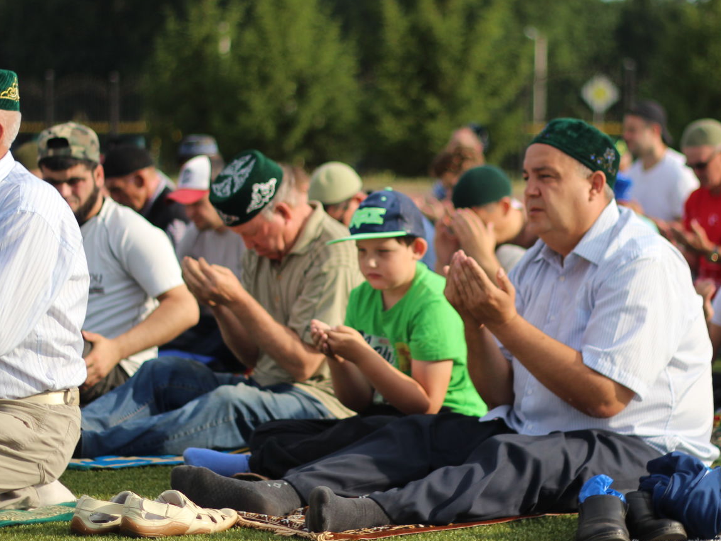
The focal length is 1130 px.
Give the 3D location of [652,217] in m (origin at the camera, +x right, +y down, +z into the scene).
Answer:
(2.85, -0.52, 10.95)

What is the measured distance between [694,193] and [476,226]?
5.89m

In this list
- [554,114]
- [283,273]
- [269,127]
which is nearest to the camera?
[283,273]

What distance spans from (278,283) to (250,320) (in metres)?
0.62

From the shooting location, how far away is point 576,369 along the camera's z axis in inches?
158

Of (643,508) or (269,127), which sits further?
(269,127)

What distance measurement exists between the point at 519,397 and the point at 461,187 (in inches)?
101

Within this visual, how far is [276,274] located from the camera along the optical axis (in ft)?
19.4

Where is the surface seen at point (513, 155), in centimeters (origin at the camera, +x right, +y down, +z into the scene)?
(377, -283, 2782)

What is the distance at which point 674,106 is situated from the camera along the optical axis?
22427mm

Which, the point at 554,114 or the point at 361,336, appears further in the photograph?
the point at 554,114

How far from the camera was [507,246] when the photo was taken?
25.5 ft

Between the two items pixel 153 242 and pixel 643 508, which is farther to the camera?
pixel 153 242

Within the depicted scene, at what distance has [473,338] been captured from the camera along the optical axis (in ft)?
14.3

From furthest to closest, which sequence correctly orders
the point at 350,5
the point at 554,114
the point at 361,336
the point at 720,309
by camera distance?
the point at 350,5 > the point at 554,114 > the point at 720,309 > the point at 361,336

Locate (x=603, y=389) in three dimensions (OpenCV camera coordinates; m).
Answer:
(0.86, 0.42, 4.03)

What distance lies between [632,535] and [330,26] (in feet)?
84.1

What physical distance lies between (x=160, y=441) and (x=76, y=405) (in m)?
1.23

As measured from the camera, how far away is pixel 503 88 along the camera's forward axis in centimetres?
2653

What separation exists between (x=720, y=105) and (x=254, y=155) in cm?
1806

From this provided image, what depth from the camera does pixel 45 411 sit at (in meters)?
4.27

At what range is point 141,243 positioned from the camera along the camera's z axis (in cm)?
613

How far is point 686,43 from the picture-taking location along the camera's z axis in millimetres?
22429
